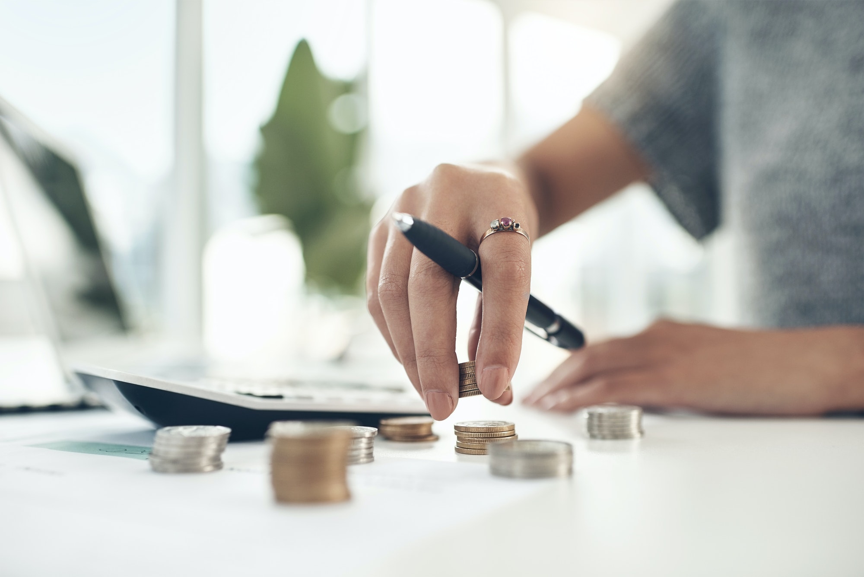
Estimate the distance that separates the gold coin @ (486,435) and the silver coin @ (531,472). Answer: 5.7 centimeters
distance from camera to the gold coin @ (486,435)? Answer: 32.4 centimeters
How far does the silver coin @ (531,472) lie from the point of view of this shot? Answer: 26.8 centimeters
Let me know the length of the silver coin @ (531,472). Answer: 2.9 centimeters
